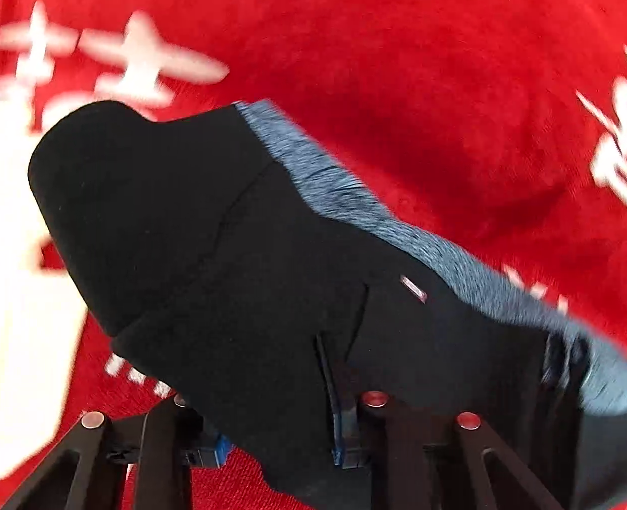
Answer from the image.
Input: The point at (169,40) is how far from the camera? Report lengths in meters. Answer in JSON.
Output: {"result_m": 0.205}
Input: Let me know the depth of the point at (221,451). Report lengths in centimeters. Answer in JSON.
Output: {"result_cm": 6.9}
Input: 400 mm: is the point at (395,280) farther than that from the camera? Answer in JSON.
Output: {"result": false}
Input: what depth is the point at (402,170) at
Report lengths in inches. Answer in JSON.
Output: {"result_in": 9.5}
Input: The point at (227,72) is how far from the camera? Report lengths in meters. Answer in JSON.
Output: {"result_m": 0.221}
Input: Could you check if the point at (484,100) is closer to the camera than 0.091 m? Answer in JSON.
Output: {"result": false}
